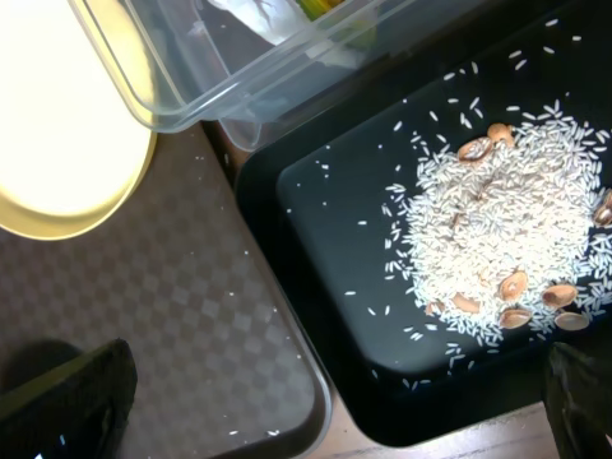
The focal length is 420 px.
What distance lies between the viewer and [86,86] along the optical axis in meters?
0.30

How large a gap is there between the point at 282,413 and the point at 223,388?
46 mm

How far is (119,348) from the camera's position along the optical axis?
9.3cm

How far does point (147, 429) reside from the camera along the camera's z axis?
32.9 centimetres

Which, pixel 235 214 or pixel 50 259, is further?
pixel 50 259

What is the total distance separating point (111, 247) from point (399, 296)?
0.21 metres

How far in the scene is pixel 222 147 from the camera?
0.910 feet

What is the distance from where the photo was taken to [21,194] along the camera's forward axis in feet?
1.07

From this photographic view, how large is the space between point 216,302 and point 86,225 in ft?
0.36

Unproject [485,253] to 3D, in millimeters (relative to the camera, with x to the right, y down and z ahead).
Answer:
(106, 14, 237)

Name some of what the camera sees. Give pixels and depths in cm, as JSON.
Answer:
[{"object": "scraps", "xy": [515, 230], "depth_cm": 23.1}]

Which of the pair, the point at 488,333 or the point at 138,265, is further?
the point at 138,265

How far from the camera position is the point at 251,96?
0.19m

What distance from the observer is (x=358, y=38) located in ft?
0.65

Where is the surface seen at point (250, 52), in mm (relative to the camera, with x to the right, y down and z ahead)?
(-34, -111, 261)

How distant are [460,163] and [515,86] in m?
0.05

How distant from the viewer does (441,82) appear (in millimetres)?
232

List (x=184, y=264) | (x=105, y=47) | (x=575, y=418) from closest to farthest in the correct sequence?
(x=575, y=418)
(x=105, y=47)
(x=184, y=264)
